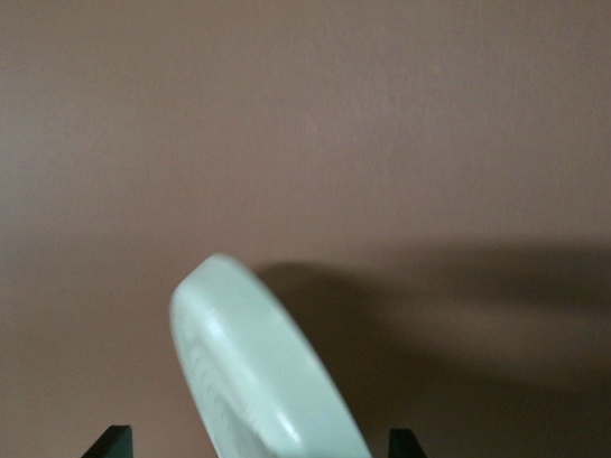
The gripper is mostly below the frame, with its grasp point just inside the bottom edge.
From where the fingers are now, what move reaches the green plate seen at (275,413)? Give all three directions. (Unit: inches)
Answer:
right: 0.2, up: 1.0, back: 1.4
